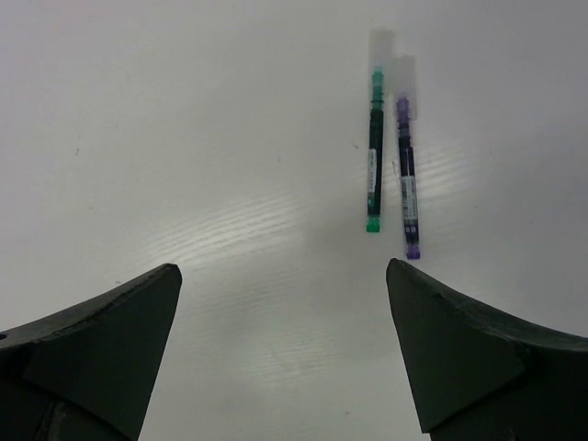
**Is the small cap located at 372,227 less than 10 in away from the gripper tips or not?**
Yes

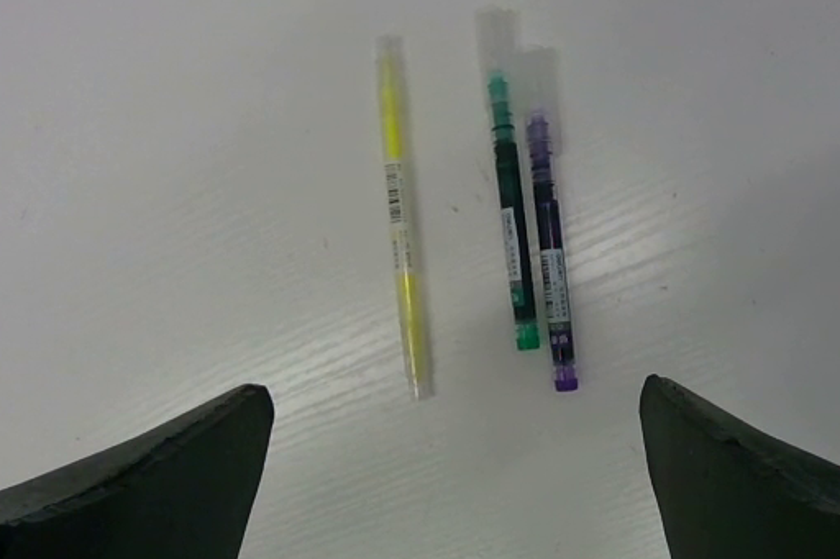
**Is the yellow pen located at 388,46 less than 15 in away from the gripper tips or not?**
Yes

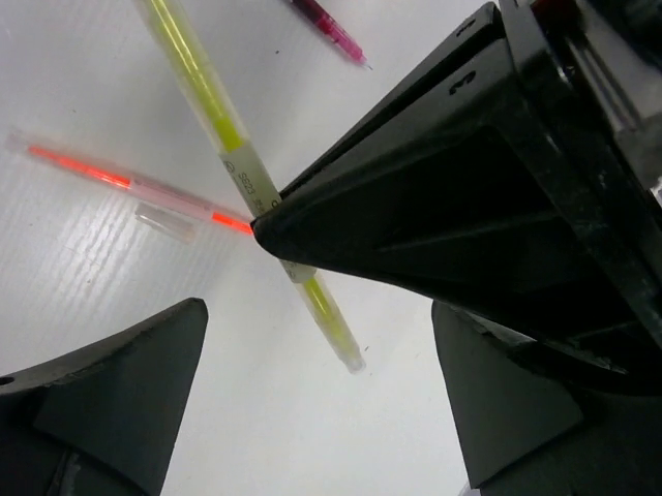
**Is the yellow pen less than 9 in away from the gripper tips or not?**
Yes

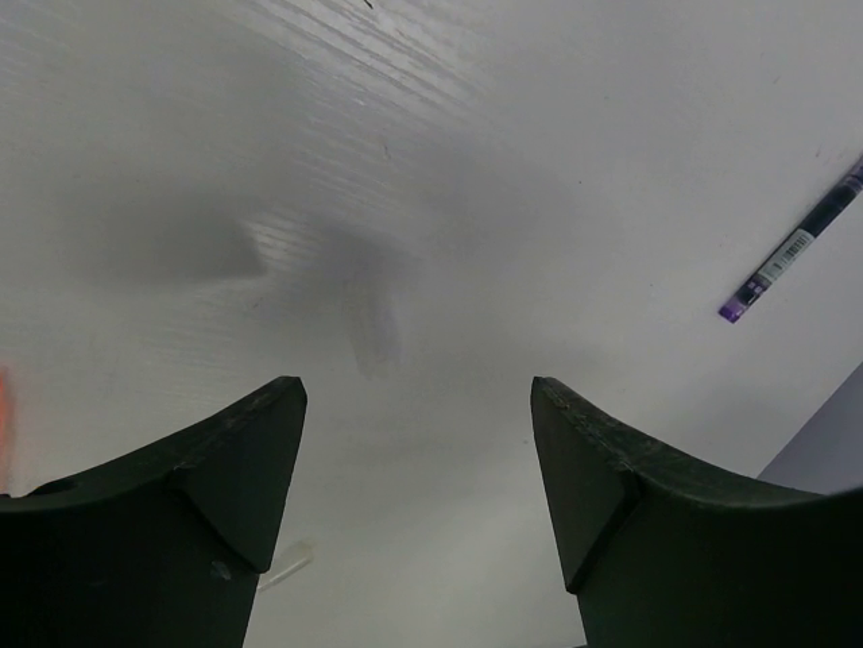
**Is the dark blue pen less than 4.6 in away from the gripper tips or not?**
No

